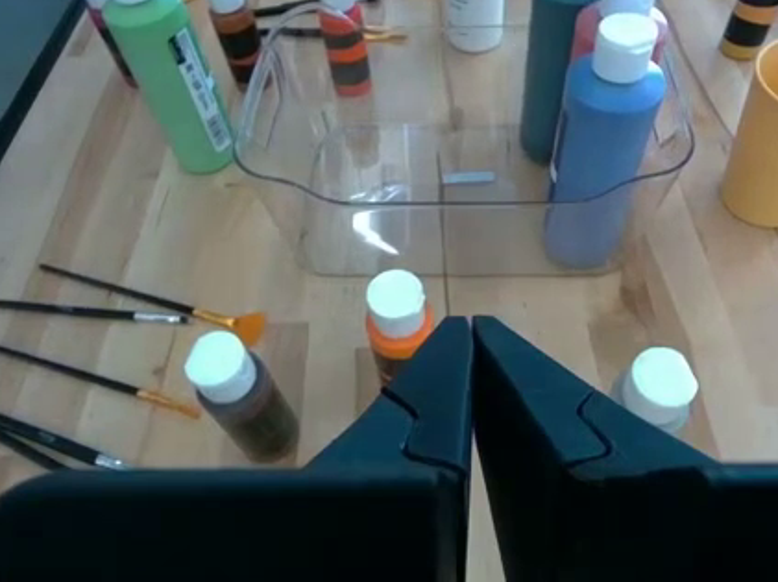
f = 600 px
Which image half, left or right, should the arm drop a lid in so it shares a side with the white cap at 218,366? left
Sorting the image centre and the white cap at 218,366 by x ascending, which comes first, the object or the centre? the object
